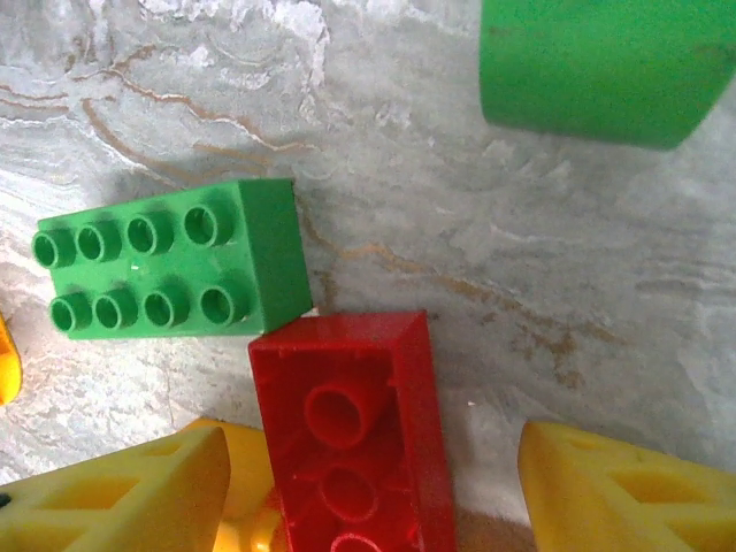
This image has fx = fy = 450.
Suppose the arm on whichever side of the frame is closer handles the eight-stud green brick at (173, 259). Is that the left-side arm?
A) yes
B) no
A
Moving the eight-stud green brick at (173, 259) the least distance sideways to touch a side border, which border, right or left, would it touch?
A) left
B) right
A
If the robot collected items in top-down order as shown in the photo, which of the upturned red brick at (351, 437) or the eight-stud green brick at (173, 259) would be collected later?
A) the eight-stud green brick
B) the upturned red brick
B
